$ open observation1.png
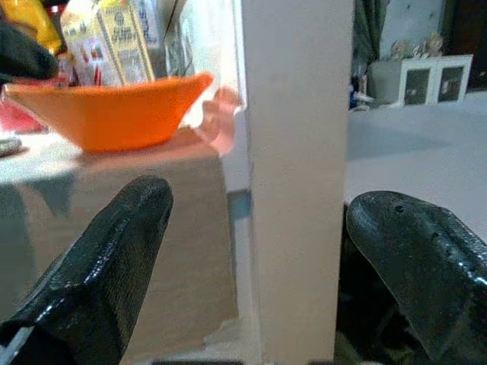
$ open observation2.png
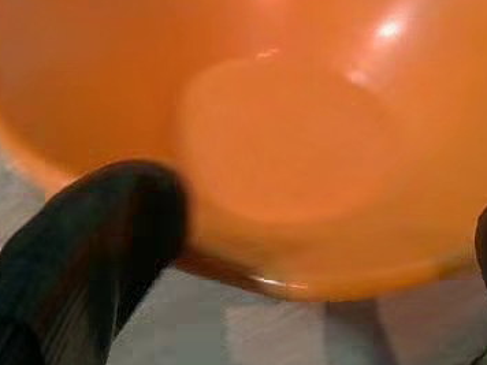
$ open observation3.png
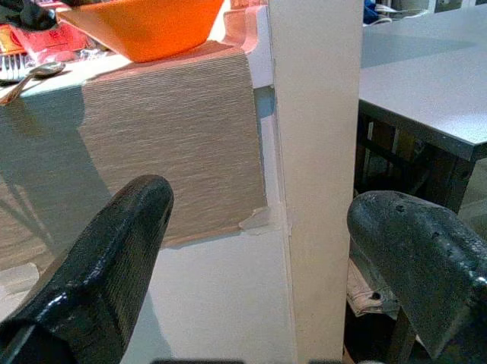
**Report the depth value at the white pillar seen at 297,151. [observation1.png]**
11.3 inches

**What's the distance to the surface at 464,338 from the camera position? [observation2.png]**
7.2 inches

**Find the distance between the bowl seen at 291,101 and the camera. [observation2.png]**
9.4 inches

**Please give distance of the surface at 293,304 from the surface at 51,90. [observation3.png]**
17.5 inches

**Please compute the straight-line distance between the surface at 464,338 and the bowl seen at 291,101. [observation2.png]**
4.5 inches

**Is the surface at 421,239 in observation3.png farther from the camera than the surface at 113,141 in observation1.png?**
no

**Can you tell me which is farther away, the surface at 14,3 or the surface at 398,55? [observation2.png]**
the surface at 398,55

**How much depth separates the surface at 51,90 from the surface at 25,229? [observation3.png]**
2.3 inches

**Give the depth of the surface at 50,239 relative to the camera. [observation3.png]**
13.3 inches

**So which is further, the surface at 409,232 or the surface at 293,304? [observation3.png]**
the surface at 293,304

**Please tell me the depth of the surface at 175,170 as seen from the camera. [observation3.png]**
13.1 inches

